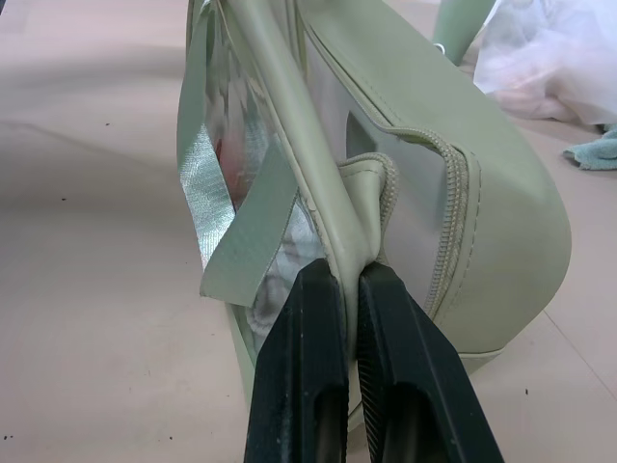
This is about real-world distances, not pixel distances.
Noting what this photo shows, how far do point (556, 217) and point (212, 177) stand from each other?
15.2cm

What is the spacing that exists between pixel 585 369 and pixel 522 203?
189 mm

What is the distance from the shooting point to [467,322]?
0.363ft

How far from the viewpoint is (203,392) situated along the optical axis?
7.15 inches

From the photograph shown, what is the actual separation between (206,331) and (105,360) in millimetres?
50

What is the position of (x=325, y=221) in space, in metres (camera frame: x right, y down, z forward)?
(0.004, -0.002, 0.082)

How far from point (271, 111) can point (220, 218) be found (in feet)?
0.33

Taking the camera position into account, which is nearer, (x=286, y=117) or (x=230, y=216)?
(x=286, y=117)

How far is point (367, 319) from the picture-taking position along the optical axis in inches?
2.82

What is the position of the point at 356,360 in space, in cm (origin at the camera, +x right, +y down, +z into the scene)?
(1.1, 2.7, 7.9)

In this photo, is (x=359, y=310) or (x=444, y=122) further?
(x=444, y=122)

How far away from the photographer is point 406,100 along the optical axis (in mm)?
121

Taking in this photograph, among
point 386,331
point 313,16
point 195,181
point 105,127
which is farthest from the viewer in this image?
point 105,127

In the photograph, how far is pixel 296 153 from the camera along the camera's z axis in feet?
0.29

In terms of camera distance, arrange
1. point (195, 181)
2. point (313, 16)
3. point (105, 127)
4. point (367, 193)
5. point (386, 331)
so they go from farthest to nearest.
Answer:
point (105, 127), point (195, 181), point (313, 16), point (367, 193), point (386, 331)

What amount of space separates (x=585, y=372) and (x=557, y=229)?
0.575ft

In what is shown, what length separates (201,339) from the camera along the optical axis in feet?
0.66

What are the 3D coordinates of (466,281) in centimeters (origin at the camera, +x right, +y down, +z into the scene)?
(4.3, 1.3, 10.0)

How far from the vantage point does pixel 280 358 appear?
64 mm

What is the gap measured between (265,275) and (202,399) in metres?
0.08

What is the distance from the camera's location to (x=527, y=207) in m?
0.10

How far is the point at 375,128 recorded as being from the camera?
120 mm

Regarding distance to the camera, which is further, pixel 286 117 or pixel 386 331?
pixel 286 117
